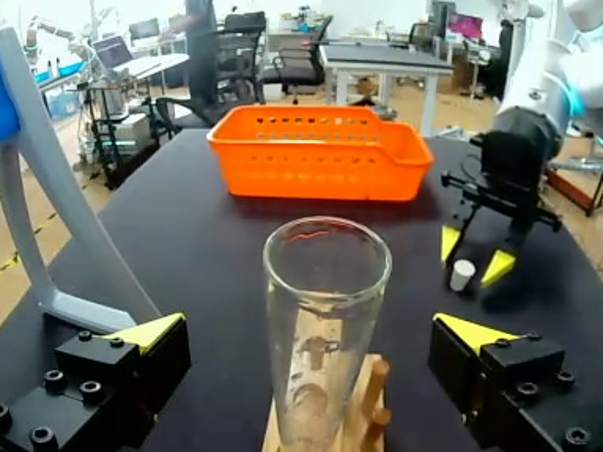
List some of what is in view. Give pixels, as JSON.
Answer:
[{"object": "clear glass test tube", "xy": [326, 277]}]

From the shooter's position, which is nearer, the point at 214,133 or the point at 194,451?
the point at 194,451

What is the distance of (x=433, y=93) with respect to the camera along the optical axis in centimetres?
169.9

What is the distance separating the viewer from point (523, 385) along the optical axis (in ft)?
0.19

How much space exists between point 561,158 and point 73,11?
22.471 ft

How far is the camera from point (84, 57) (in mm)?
1977

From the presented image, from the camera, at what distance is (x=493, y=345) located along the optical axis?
0.07m

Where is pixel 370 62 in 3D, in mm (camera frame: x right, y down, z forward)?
(351, -822, 1519)

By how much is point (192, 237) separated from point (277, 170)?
0.14 metres

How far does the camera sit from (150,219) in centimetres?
41.8

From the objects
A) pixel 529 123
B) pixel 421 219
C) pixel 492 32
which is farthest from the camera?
pixel 492 32

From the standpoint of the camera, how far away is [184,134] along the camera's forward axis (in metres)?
0.67

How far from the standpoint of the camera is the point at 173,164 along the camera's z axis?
549mm

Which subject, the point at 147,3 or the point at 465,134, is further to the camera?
the point at 147,3

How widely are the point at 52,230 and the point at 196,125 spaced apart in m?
1.15

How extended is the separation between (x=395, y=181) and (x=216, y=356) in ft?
0.99

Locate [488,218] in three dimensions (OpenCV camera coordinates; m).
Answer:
(0.258, -0.006, 0.411)

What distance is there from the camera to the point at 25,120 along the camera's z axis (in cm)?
14.3
